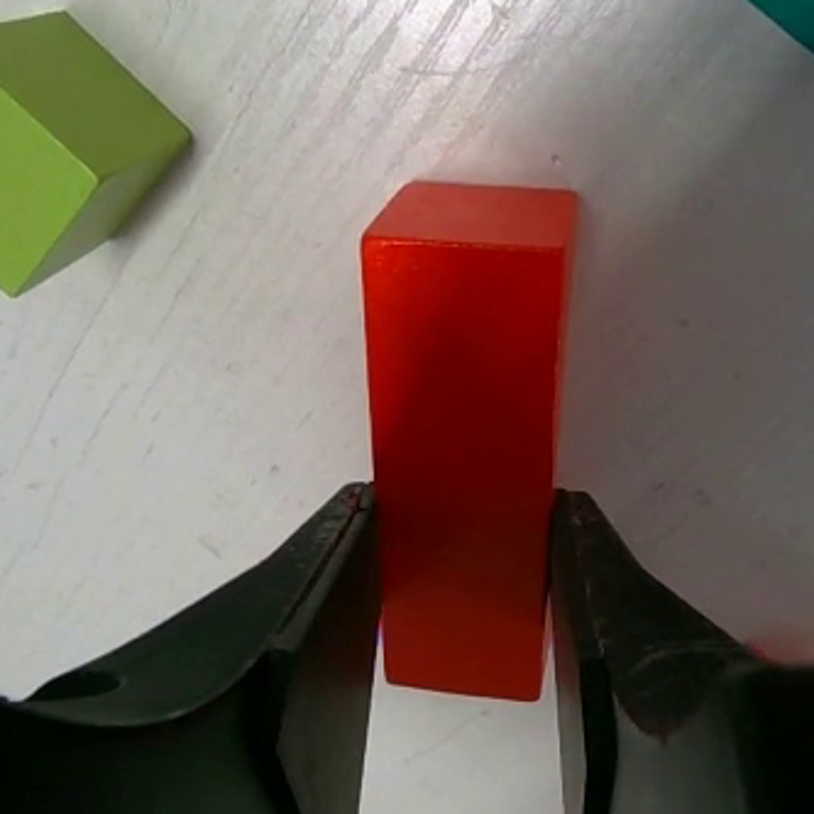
**Looking at this image, is the red-orange bar placed to the right or the left of the green cube near (23, 147)?
(A) left
(B) right**
B

**Would the red-orange bar be too wide for fingers opened to 2 in?
(A) No
(B) Yes**
A

